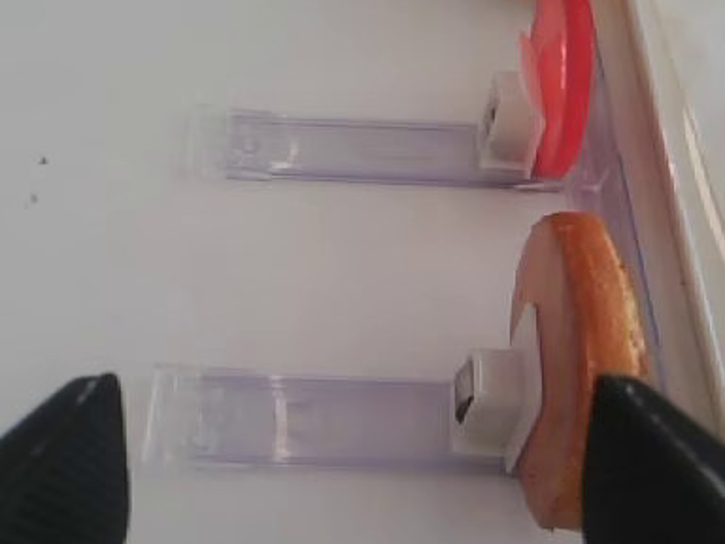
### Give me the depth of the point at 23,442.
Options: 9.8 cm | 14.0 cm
9.8 cm

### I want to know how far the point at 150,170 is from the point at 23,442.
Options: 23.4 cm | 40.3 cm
23.4 cm

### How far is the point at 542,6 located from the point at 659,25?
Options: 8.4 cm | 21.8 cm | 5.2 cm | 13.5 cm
8.4 cm

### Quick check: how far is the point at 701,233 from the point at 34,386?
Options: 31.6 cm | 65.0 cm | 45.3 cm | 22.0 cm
22.0 cm

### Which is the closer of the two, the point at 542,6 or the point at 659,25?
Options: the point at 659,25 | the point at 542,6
the point at 542,6

